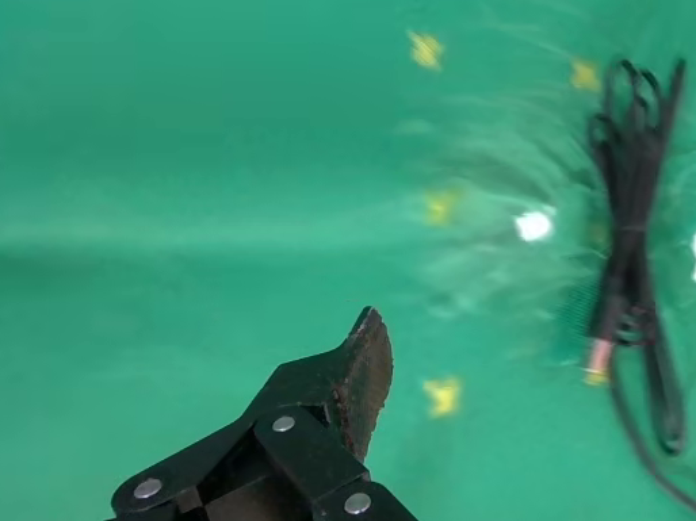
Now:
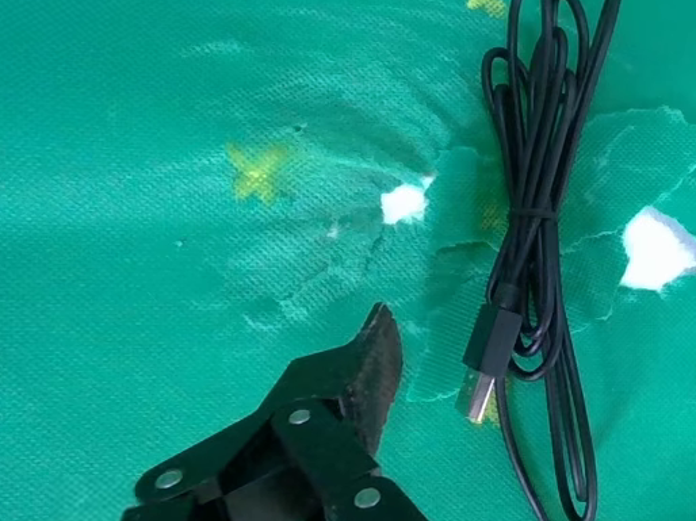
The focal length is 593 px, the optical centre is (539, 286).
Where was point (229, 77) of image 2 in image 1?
[418, 145]
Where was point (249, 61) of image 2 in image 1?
[430, 133]
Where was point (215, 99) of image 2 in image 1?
[409, 160]
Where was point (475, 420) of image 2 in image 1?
[590, 382]
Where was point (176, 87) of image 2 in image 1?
[385, 153]
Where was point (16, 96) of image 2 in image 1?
[291, 165]
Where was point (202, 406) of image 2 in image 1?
[405, 369]
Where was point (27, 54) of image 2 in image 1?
[297, 138]
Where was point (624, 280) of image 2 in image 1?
out of view
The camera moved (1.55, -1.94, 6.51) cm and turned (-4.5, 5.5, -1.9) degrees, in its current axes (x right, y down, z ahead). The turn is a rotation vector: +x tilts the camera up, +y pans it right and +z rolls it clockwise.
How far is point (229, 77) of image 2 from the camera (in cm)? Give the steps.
Match in image 1: (418, 145)
Lens distortion: small
With the camera's turn undone = (418, 145) rotated by (4.5, -5.5, 1.9) degrees = (360, 85)
Disparity in x = 360 - 229 = 131 px
Pixels from centre = 360 - 539 = -179 px
Depth = (focal length * move right - pixels from centre * move ahead) / disparity = (593 * 1.55 - (-179) * 6.51) / 131 = (919.15 - (-1165.29)) / 131 = 2084.44 / 131 = 15.9 cm
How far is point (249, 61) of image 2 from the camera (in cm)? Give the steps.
Match in image 1: (430, 133)
Lens distortion: small
With the camera's turn undone = (430, 133) rotated by (4.5, -5.5, 1.9) degrees = (373, 73)
Disparity in x = 373 - 249 = 124 px
Pixels from centre = 373 - 539 = -166 px
Depth = (focal length * move right - pixels from centre * move ahead) / disparity = (593 * 1.55 - (-166) * 6.51) / 124 = (919.15 - (-1080.66)) / 124 = 1999.81 / 124 = 16.1 cm
